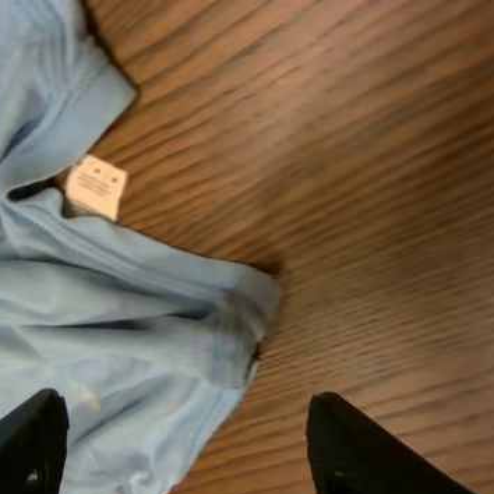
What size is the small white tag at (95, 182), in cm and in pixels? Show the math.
Real span ≈ 2.5 cm
Opposite edges: (87, 214), (102, 161)
Span in pixels = √((102 - 87)² + (214 - 161)²) = 55 px
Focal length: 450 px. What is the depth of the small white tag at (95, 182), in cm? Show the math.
Depth = focal length × real span / span in pixels = 450 × 2.5 / 55 = 20.5 cm
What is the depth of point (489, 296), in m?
0.152
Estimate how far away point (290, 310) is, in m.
0.182
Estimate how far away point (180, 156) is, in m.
0.175
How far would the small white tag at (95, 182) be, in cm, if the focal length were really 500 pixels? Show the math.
Depth = focal length × real span / span in pixels = 500 × 2.5 / 55 = 22.7 cm
